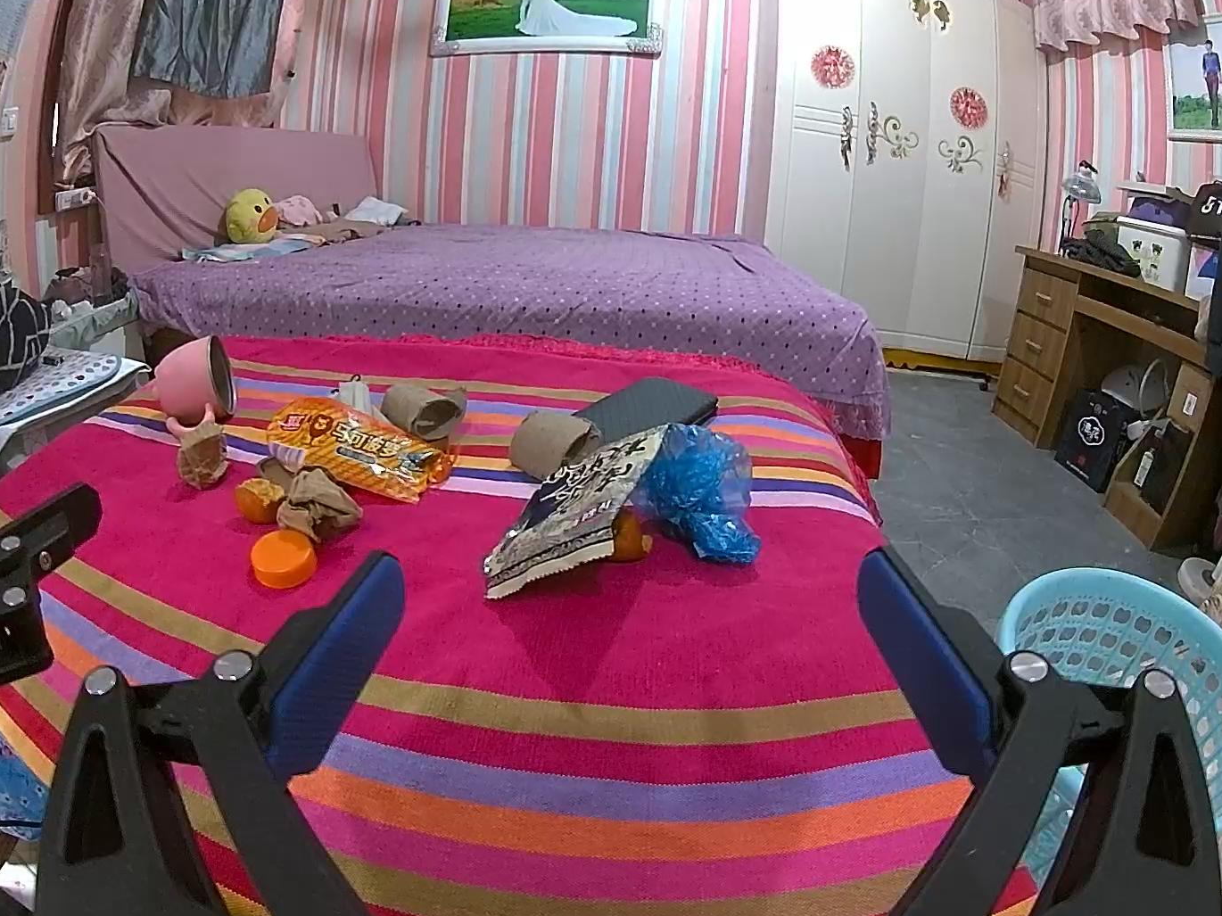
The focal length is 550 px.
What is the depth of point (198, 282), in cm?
117.1
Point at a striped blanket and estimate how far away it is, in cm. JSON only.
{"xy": [672, 755], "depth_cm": 18.4}
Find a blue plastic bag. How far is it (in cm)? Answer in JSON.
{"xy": [693, 486], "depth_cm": 30.7}
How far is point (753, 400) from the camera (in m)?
0.522
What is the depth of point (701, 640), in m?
0.243
